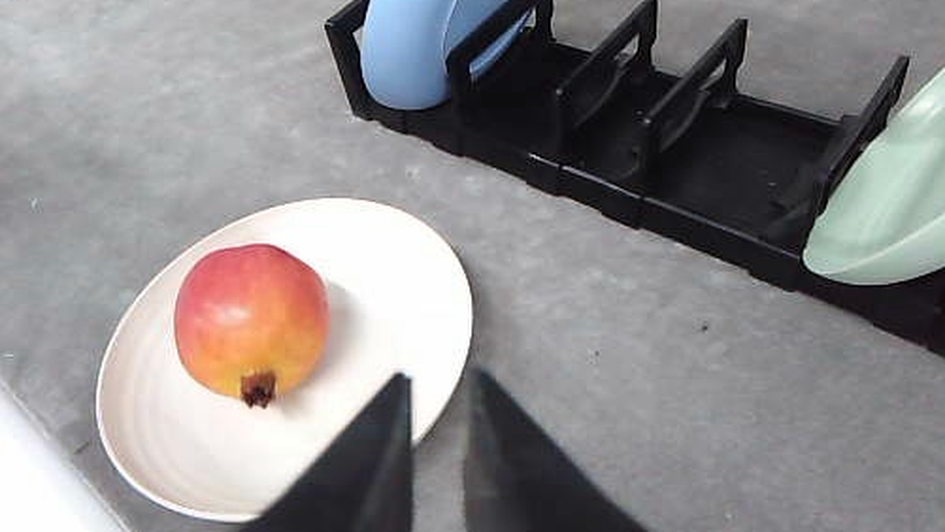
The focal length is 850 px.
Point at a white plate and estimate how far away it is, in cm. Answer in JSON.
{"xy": [214, 457], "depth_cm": 42.6}
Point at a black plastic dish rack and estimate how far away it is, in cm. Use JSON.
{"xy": [695, 161], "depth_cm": 50.6}
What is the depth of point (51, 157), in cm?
64.6
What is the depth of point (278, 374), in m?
0.421
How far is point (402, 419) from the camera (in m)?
0.108
